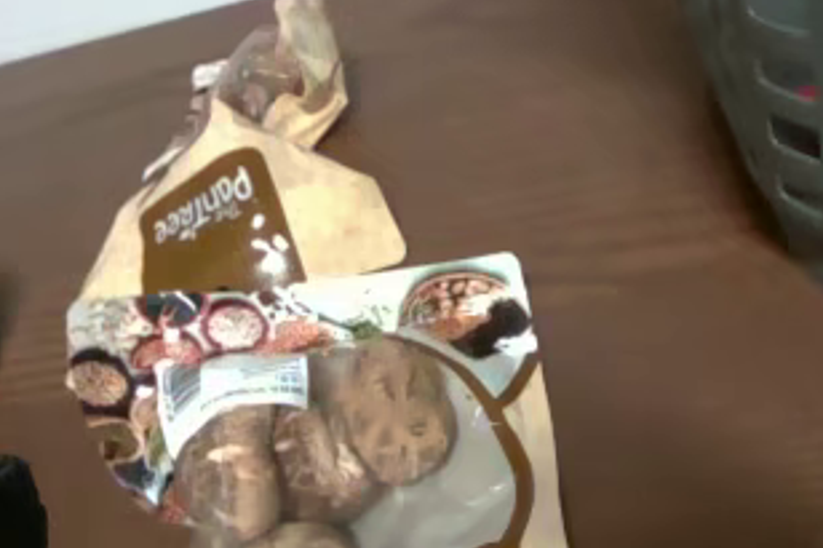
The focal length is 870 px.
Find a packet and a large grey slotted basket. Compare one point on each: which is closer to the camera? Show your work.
Packet: pixel (330, 434), depth ≈ 25.7 cm
Large grey slotted basket: pixel (816, 1), depth ≈ 20.4 cm
Comparison: 20.4 < 25.7
Closer to the camera: large grey slotted basket
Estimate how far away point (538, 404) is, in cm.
29.1
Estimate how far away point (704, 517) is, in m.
0.252
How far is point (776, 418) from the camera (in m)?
0.270
